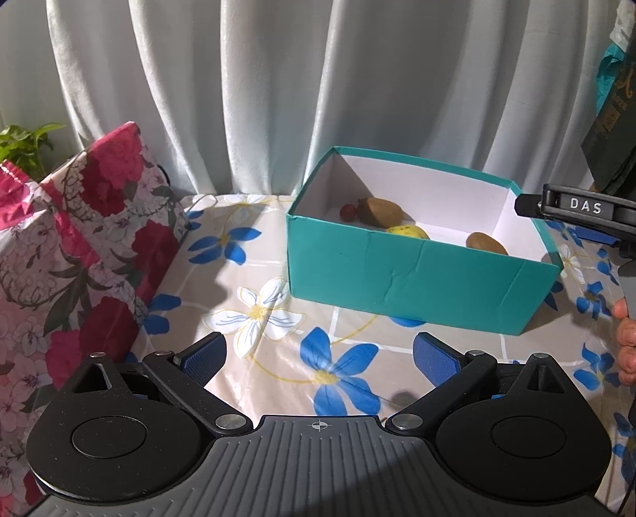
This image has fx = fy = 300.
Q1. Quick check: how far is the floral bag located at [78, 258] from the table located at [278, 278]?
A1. I get 23.0cm.

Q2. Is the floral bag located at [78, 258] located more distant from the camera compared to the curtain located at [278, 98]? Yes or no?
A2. No.

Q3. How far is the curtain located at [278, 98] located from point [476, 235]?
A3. I'd say 35.3cm.

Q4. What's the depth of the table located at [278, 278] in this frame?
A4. The camera is 35.4cm from the table located at [278, 278].

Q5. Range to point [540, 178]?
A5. The camera is 49.5cm from point [540, 178].

